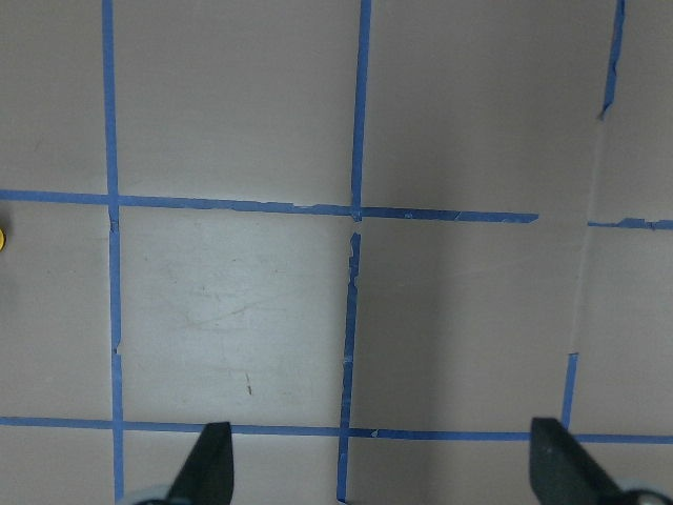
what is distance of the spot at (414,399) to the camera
52.4 centimetres.
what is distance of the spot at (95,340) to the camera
50.3 centimetres.
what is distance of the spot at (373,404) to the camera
52.3 centimetres.
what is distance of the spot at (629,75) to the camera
47.7 centimetres.
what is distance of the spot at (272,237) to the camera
49.2 centimetres.
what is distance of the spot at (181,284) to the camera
49.6 centimetres.
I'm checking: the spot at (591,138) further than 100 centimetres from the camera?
Nope.
